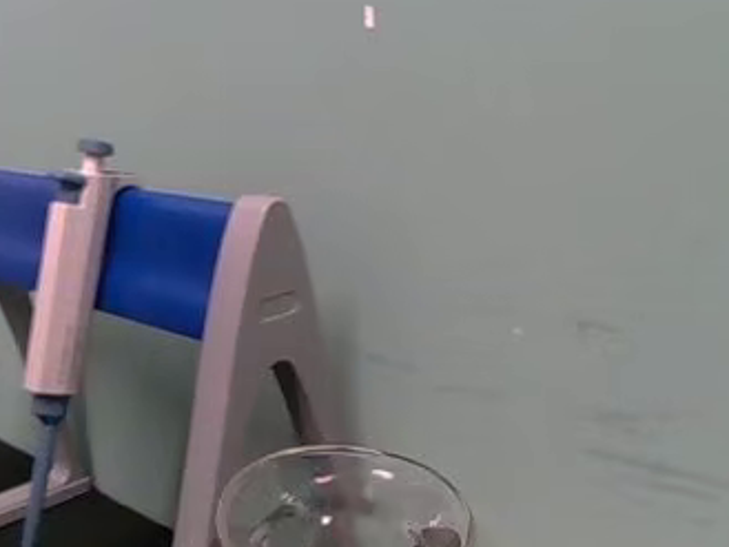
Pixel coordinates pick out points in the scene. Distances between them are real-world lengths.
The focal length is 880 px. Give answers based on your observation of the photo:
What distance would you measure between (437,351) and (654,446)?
0.388 feet

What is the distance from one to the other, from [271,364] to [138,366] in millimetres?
246

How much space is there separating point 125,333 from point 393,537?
49.9 cm

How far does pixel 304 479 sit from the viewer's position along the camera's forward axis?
0.166m

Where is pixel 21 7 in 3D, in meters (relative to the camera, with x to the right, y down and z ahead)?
(-0.259, -0.201, 0.642)

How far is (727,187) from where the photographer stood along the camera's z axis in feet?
1.183

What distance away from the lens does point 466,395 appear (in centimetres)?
45.6

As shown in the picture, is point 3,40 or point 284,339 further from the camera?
point 3,40

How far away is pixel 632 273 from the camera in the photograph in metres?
0.391

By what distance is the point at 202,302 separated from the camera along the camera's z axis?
41.8 centimetres

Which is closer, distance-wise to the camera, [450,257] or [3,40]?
[450,257]

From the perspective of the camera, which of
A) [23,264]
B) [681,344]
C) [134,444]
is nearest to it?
[681,344]

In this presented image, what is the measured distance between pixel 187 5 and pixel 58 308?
0.692 ft

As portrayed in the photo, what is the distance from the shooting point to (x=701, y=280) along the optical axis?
1.223 ft

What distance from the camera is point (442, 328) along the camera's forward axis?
459 millimetres

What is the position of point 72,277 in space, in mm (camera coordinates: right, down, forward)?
(-152, 2, 444)

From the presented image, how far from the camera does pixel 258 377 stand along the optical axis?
0.410 metres

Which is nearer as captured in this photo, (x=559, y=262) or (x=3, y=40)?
(x=559, y=262)

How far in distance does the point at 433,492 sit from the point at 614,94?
0.872 feet

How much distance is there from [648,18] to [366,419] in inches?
10.15

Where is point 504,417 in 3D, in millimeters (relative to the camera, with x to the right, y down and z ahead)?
(70, 73, 445)

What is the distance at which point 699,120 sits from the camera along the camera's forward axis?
0.363 meters

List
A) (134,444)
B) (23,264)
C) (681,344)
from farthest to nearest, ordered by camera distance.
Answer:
(134,444) → (23,264) → (681,344)
